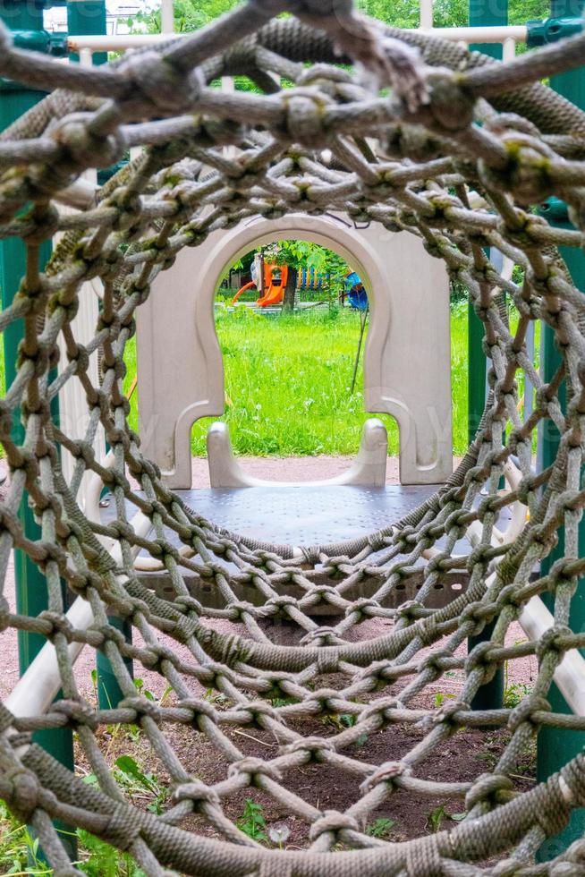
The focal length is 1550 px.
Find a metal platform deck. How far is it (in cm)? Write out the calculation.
Position in the image: (300, 530)
Endpoints: (105, 522), (464, 540)
Size in the image = √((464 - 105)² + (540 - 522)²) = 359 px
True size ≈ 83.4 cm
Depth = focal length × true size / size in the image = 1550 × 83.4 / 359 = 360.1 cm
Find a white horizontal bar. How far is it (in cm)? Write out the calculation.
Position in the image: (432, 32)
Endpoints: (67, 43), (525, 32)
Size in the image = √((525 - 67)² + (43 - 32)²) = 458 px
True size ≈ 86.8 cm
Depth = focal length × true size / size in the image = 1550 × 86.8 / 458 = 293.8 cm
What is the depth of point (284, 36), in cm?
202.5
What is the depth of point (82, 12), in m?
3.47
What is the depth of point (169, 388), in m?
3.82
